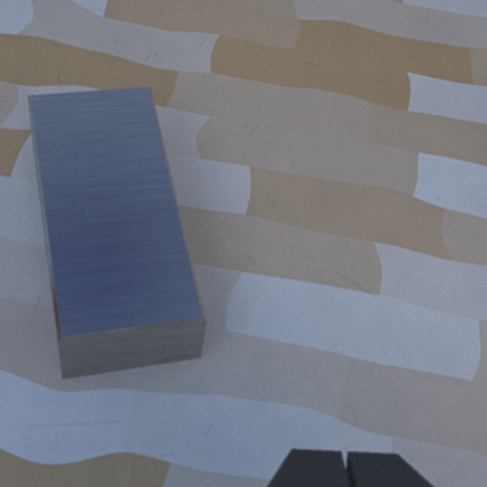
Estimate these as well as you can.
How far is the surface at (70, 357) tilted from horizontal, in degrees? approximately 90°
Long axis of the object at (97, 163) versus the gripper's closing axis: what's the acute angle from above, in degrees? approximately 73°
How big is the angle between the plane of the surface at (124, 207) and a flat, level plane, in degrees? approximately 0°
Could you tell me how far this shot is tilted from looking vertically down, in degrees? approximately 37°
